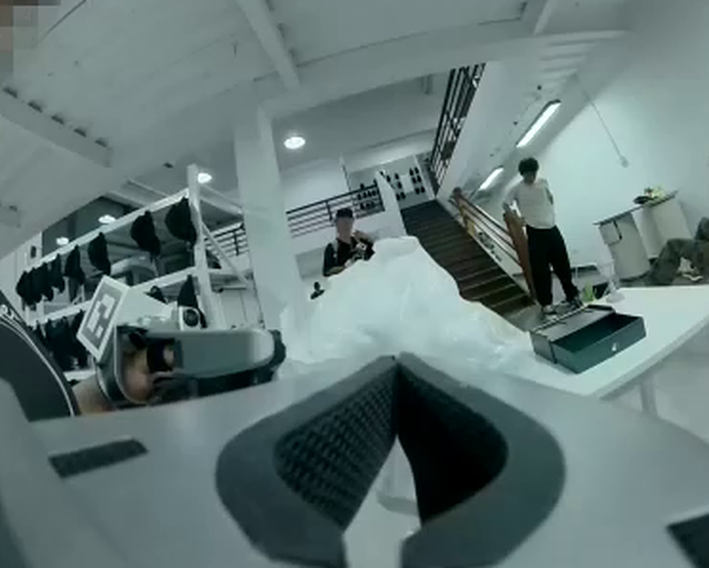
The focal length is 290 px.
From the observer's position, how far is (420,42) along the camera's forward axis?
163.3cm

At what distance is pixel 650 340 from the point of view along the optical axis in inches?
20.38

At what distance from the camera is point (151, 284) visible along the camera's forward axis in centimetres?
140.6

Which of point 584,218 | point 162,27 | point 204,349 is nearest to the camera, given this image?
point 204,349

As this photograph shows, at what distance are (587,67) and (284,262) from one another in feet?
12.65

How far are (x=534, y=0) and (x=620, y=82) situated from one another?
153.7 cm

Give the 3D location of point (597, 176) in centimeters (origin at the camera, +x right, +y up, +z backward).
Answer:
(308.9, 124.1, -270.8)

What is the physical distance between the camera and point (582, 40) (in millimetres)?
1701

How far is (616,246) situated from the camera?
231.2cm

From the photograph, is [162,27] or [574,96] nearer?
[162,27]

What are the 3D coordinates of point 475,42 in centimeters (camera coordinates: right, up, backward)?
(88.9, 180.5, -156.3)

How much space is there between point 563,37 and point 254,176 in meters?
2.85

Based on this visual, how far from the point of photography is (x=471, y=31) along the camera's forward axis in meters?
1.56

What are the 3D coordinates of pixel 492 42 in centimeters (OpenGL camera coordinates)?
(103.2, 181.8, -154.0)

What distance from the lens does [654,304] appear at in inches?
26.59

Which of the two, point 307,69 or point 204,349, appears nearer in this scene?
point 204,349

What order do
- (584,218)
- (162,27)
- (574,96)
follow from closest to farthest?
(162,27), (574,96), (584,218)

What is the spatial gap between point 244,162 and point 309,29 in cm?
103.5

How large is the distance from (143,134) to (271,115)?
1253mm

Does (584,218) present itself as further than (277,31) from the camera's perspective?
Yes

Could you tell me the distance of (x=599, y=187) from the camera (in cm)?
275.2

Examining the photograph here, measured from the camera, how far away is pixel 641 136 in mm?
1810

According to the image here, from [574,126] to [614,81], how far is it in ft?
3.11
